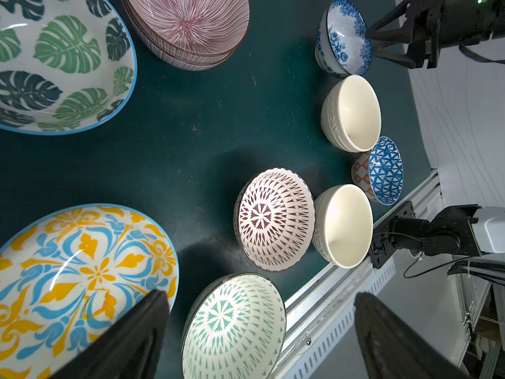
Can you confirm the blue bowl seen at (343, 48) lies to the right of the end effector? yes
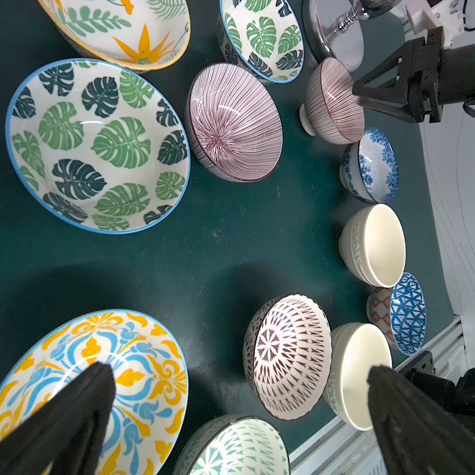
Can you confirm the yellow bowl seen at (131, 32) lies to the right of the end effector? no
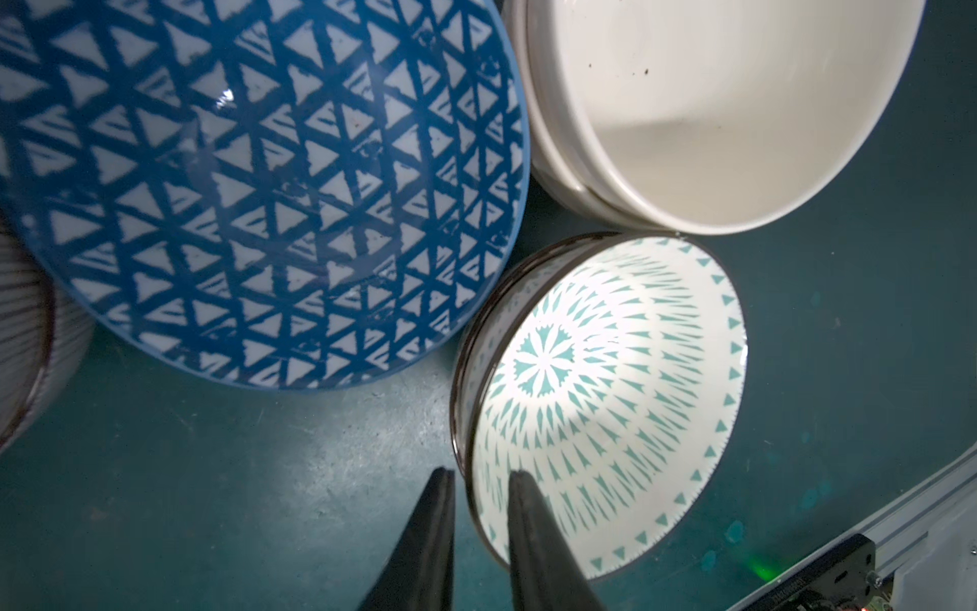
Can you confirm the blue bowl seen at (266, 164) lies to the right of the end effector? no
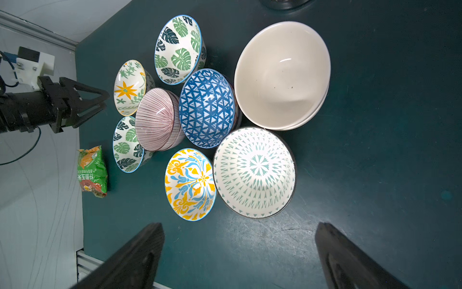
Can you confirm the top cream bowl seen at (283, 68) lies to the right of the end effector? yes
